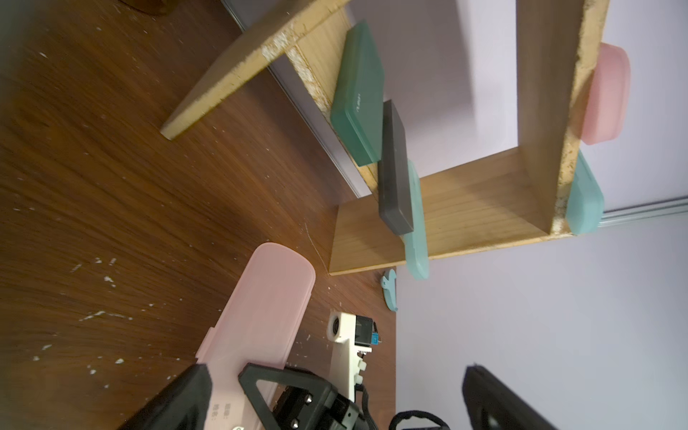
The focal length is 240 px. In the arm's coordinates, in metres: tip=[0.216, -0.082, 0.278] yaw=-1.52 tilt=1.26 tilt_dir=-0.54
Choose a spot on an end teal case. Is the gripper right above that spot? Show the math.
End teal case: at (357, 103)
Where the gripper would land: (91, 363)
Gap right in the image ≈ 0.058 m
Gap up in the image ≈ 0.218 m
Image right, in the arm's axes = (cos(yaw), sin(yaw)) = (cos(-1.52), sin(-1.52)) = (0.051, -0.999)
Image up, in the arm's axes = (-sin(yaw), cos(yaw)) = (0.999, 0.051)
Move = gap right × image right + gap up × image up = 0.058 × (0.051, -0.999) + 0.218 × (0.999, 0.051) = (0.221, -0.047) m
Target = tip + move = (0.216, -0.082) + (0.221, -0.047) = (0.437, -0.129) m
Distance to move = √(0.221² + (-0.047)²) = 0.226 m
Lined up (within 0.02 m)? 0.226 ≥ 0.02, so no
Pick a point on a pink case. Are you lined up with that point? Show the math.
Pink case: at (252, 335)
Where the gripper would land: (91, 363)
Gap right in the image ≈ 0.083 m
Gap up in the image ≈ 0.023 m
Image right, in the arm's axes = (cos(yaw), sin(yaw)) = (cos(-1.52), sin(-1.52)) = (0.051, -0.999)
Image up, in the arm's axes = (-sin(yaw), cos(yaw)) = (0.999, 0.051)
Move = gap right × image right + gap up × image up = 0.083 × (0.051, -0.999) + 0.023 × (0.999, 0.051) = (0.027, -0.082) m
Target = tip + move = (0.216, -0.082) + (0.027, -0.082) = (0.243, -0.164) m
Distance to move = √(0.027² + (-0.082)²) = 0.086 m
Lined up (within 0.02 m)? 0.086 ≥ 0.02, so no
